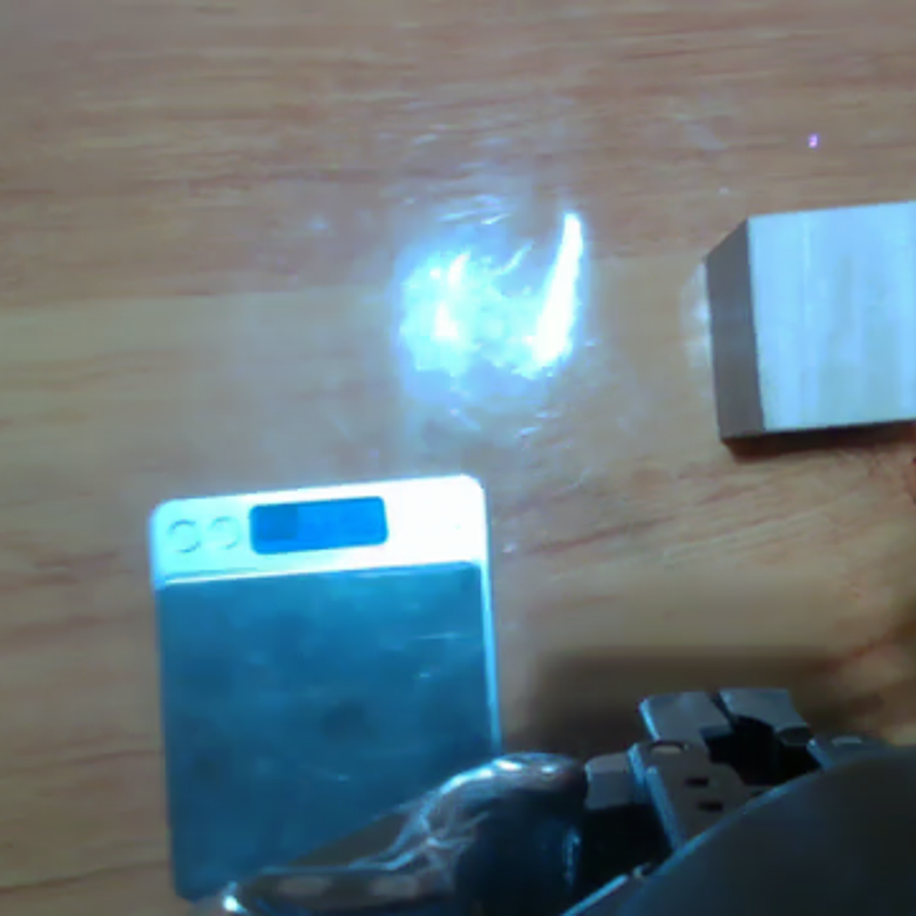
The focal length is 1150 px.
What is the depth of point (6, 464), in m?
0.36
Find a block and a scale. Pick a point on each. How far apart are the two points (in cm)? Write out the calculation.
Block: at (838, 321), depth ~ 30.6 cm
Scale: at (332, 675), depth ~ 35.2 cm
Difference across the image ~ 17.5 cm
Depth difference = 35.2 - 30.6 = 4.6 cm
Total distance = sqrt(difference across the image**2 + depth difference**2) = sqrt(17.5**2 + 4.6**2) = 18.1 cm
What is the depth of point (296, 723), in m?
0.35
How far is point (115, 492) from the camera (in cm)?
36.4
